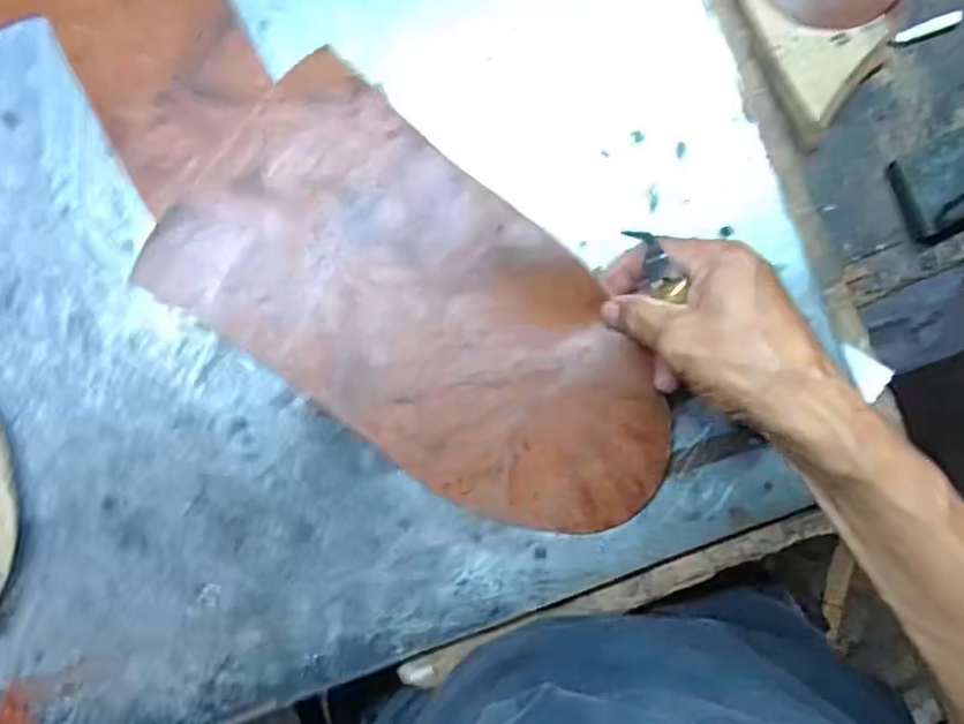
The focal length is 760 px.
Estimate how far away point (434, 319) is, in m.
0.403
